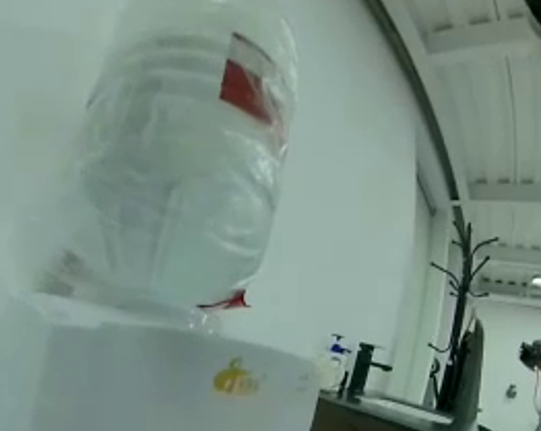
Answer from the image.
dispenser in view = true
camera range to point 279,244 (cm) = 78
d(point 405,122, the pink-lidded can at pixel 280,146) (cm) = not in frame
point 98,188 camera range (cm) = 26
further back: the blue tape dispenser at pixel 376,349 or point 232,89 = not in view
